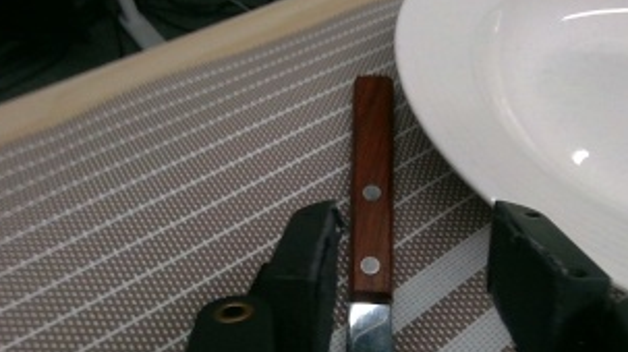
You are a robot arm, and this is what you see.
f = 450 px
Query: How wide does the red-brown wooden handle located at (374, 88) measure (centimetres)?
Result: 1.4 centimetres, roughly.
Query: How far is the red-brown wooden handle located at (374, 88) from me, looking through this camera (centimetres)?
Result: Maybe 17.8 centimetres.
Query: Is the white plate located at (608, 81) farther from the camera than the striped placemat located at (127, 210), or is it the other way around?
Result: The white plate.
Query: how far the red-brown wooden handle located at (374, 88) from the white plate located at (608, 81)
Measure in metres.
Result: approx 0.104 metres
